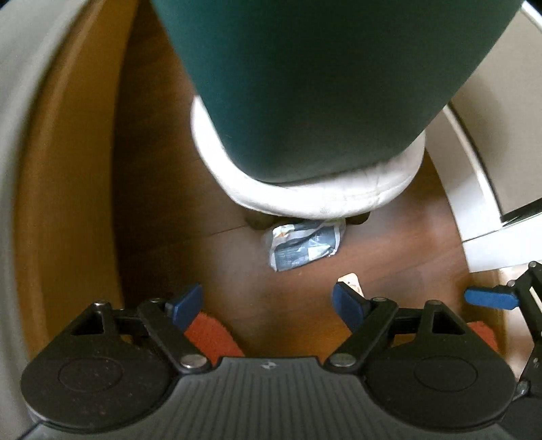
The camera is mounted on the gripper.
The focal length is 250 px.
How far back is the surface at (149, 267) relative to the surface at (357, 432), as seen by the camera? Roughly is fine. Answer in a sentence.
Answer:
The depth of the surface at (149, 267) minus the depth of the surface at (357, 432) comes out to 34 centimetres.
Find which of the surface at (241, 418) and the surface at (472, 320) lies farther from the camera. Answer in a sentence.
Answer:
As for the surface at (241, 418) and the surface at (472, 320), the farther away is the surface at (472, 320).
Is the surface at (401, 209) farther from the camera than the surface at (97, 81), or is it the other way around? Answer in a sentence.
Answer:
Of the surface at (401, 209) and the surface at (97, 81), the more remote from the camera is the surface at (401, 209).
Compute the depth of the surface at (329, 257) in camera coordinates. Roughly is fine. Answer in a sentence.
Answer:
The surface at (329, 257) appears at a camera distance of 38 centimetres.
